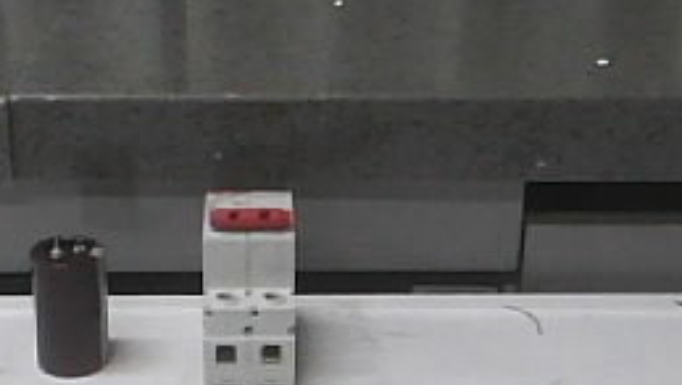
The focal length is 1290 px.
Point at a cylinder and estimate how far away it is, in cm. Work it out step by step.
Location: (69, 304)
Endpoints: (66, 235), (76, 377)
Apparent span = sqrt((76 - 66)**2 + (377 - 235)**2) = 142 px
Physical span ~ 5.8 cm
Depth = focal length * physical span / apparent span = 1290 * 5.8 / 142 = 52.7 cm
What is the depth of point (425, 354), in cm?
54.2
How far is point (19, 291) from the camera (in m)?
0.613
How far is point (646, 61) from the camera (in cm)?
60.3
